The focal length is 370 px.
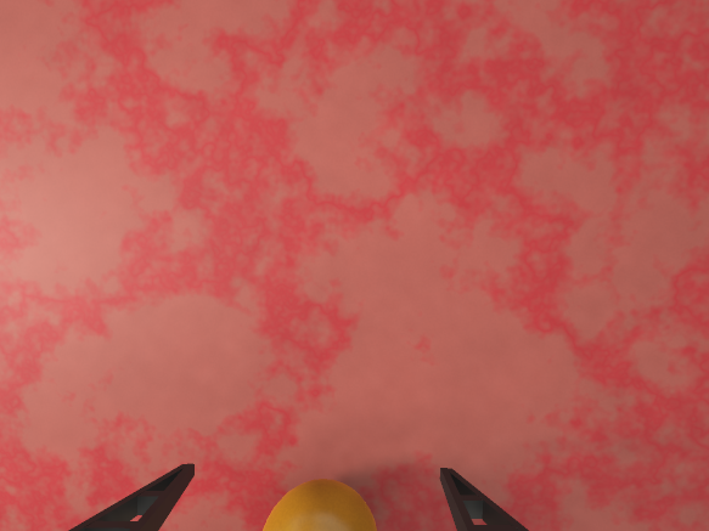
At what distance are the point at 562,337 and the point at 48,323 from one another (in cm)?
20.6

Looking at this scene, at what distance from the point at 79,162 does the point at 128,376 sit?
88 millimetres

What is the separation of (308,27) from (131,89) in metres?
0.072

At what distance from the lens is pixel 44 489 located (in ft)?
0.554

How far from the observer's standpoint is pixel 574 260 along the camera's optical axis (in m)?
0.133

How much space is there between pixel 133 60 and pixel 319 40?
0.072 meters

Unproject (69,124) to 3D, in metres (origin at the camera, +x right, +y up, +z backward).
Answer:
(-0.111, 0.055, -0.150)

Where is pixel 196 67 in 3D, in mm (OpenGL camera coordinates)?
(-59, 74, -142)

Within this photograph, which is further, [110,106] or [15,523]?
[15,523]

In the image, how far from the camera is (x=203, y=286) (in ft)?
0.494

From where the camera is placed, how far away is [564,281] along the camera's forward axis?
134 mm

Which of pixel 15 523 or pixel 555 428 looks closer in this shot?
pixel 555 428

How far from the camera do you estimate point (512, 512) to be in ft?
0.476

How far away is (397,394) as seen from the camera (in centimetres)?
14.6

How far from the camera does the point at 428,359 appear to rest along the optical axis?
0.469 ft

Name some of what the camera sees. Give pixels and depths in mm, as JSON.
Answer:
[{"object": "ball", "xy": [320, 523], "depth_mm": 121}]

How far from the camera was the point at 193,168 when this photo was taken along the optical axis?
0.479 ft
